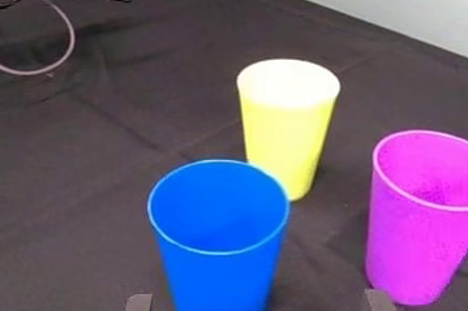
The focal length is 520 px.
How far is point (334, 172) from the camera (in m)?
0.382
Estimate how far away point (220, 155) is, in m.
0.399
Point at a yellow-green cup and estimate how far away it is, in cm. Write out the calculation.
Position in the image: (287, 125)
Edges: (240, 114), (326, 138)
Apparent span = √((326 - 240)² + (138 - 114)²) = 89 px
Real span ≈ 5.7 cm
Distance from the camera = focal length × real span / apparent span = 520 × 5.7 / 89 = 33.3 cm
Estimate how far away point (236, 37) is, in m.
0.584
